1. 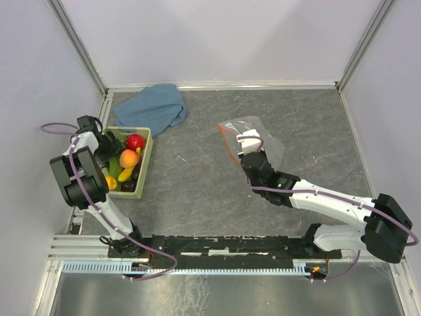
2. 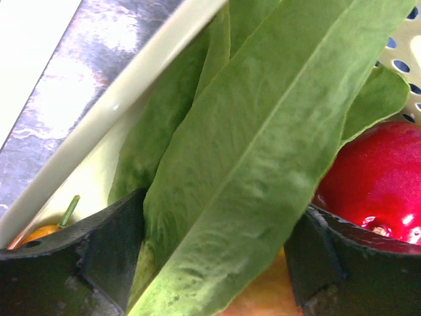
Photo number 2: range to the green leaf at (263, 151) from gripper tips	70 mm.
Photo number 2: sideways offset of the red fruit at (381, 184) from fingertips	Right by 78 mm.
